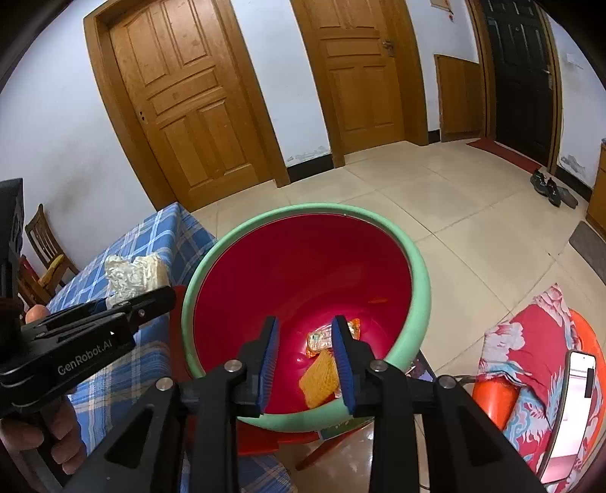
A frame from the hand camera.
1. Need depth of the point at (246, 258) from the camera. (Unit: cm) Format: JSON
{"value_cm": 29.9}
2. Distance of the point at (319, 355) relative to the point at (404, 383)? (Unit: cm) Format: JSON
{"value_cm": 34.3}
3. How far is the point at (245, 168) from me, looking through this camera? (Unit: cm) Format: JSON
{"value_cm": 165.9}
